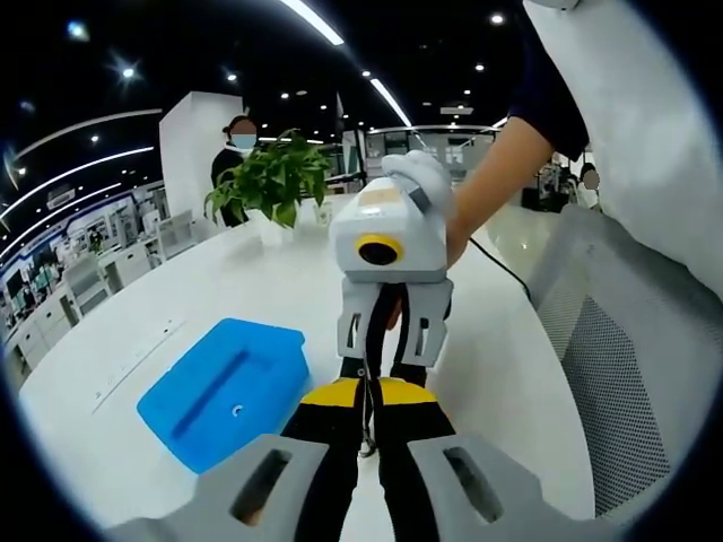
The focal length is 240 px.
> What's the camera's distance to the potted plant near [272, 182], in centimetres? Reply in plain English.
Maybe 55.7 centimetres.
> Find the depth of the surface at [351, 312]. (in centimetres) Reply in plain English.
Around 17.6 centimetres.
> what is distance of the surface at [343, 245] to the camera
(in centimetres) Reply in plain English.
14.1 centimetres or so.
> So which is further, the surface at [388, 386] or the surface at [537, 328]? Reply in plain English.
The surface at [537, 328].
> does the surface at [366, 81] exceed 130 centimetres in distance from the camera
yes
